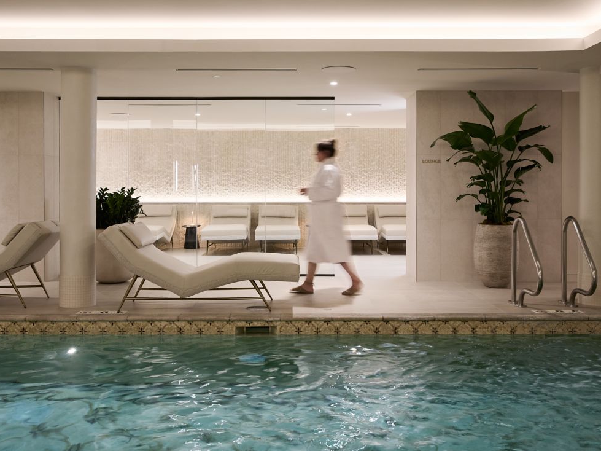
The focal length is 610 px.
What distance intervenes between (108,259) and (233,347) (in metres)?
3.30

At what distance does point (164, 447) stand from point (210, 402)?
710 mm

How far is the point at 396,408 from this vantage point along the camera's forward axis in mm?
3950

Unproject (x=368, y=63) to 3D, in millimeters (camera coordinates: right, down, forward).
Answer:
(708, -1698, 6417)

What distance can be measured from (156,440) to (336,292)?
3.92 m

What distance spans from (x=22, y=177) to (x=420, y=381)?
20.7ft

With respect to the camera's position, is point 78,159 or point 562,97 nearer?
point 78,159

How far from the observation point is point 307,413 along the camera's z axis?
153 inches

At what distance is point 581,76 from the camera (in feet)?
21.9

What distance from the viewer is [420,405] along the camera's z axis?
4000 millimetres

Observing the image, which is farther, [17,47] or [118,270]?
[118,270]

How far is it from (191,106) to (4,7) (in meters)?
3.21

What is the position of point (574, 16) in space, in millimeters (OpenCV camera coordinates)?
(2599, -1974, 5810)

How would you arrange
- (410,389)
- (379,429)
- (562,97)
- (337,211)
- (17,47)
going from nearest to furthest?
(379,429), (410,389), (17,47), (337,211), (562,97)

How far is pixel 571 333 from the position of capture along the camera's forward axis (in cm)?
578

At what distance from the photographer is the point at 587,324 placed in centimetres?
580

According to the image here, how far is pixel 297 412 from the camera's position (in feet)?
12.8

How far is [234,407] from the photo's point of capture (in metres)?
3.98

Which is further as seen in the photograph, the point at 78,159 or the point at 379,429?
the point at 78,159

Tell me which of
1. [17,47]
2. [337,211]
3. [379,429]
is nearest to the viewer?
[379,429]

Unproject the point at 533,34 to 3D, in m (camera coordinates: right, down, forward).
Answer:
(2.33, -1.91, 6.14)

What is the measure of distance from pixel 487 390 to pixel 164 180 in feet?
18.1

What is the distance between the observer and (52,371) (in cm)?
469
